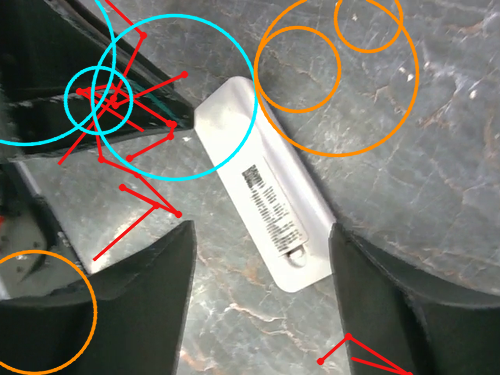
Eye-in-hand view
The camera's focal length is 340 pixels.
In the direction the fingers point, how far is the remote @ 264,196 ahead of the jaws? 37 millimetres.
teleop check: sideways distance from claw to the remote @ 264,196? Right: 1 millimetre.
